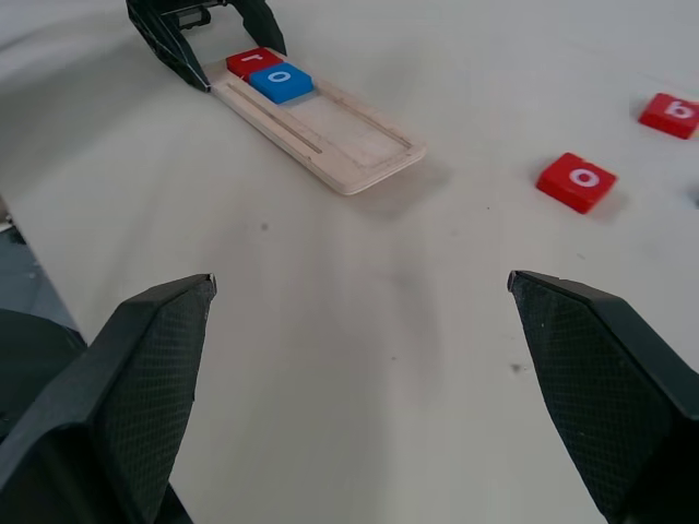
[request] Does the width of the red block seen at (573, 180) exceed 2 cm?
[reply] Yes.
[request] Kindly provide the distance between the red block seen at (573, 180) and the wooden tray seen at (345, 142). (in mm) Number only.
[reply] 129
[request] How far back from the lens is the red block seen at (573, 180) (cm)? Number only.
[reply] 22.9
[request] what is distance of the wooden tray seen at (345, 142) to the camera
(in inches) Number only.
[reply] 10.2
